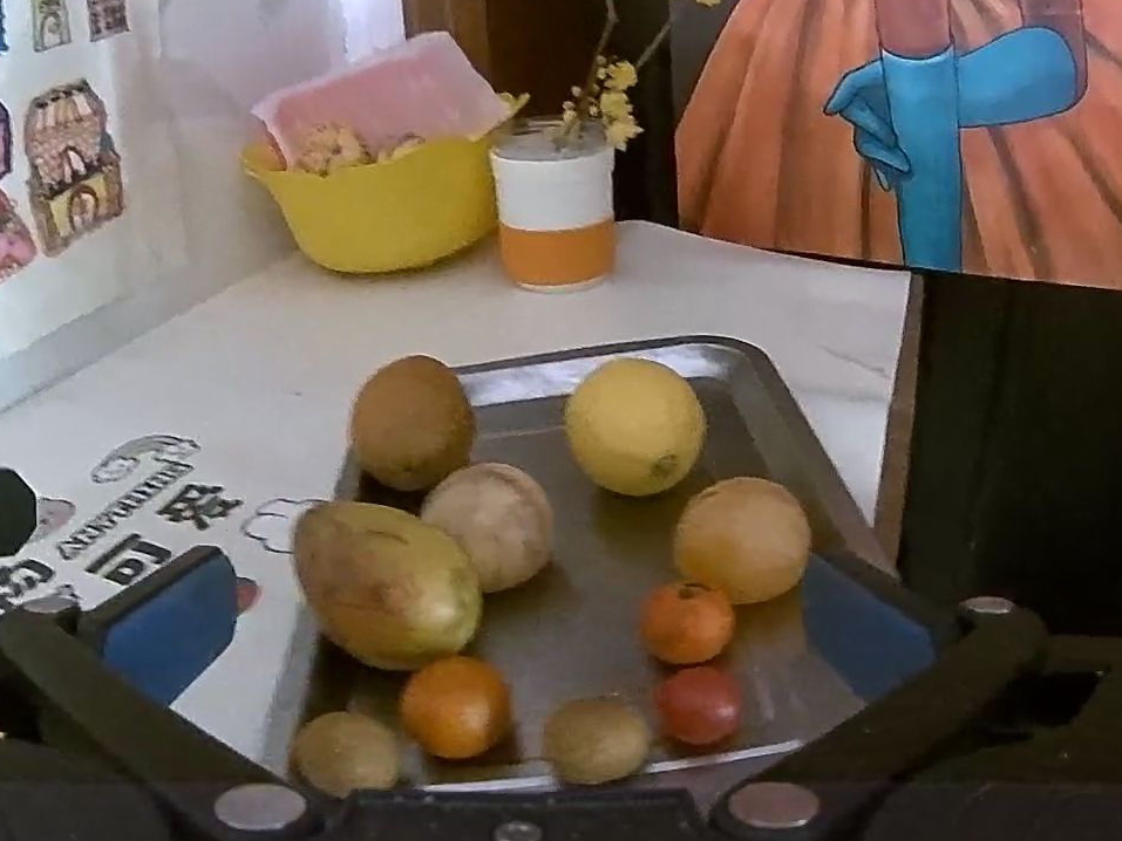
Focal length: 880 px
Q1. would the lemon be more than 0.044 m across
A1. yep

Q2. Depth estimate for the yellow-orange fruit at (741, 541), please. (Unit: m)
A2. about 0.282 m

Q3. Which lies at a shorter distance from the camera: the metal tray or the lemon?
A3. the lemon

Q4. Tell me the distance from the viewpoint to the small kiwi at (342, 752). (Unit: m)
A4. about 0.228 m

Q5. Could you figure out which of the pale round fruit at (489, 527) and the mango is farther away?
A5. the pale round fruit

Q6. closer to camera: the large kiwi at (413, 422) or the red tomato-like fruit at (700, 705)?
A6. the red tomato-like fruit

